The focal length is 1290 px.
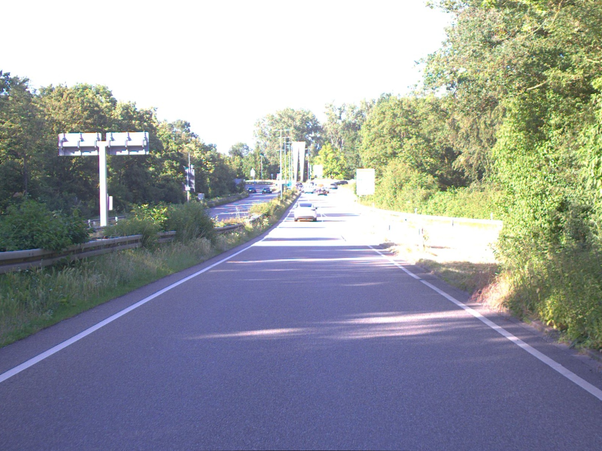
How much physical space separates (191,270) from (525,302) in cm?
1458

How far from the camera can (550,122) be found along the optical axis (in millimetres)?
35690

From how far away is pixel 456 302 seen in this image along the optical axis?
71.9 ft

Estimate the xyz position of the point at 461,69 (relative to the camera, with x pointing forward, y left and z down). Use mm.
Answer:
(29045, -3618, -3498)

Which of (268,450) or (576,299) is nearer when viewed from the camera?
(268,450)

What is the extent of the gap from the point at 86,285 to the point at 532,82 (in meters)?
17.3

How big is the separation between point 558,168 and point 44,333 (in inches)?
895

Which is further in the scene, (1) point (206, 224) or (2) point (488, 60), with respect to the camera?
(1) point (206, 224)

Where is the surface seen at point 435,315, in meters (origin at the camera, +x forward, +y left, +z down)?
(19.14, -1.99, 1.33)

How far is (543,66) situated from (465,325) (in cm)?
1830

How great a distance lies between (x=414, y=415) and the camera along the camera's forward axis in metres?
9.65

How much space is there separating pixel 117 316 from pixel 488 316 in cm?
546

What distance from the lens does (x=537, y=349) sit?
47.8 feet

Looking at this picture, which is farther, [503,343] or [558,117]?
[558,117]

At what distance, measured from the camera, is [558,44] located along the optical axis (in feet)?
108

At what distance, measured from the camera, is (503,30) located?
29.1m

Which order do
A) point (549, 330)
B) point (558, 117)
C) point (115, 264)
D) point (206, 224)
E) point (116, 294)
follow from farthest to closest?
point (206, 224)
point (558, 117)
point (115, 264)
point (116, 294)
point (549, 330)

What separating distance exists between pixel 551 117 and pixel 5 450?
95.2 ft

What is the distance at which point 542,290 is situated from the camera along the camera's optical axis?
17236 mm

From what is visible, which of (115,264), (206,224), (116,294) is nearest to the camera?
(116,294)

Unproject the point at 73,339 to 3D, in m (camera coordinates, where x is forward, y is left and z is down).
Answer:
(15.03, 2.66, 1.32)

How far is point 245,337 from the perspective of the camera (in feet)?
50.6

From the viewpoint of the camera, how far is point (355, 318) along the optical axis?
18392 mm
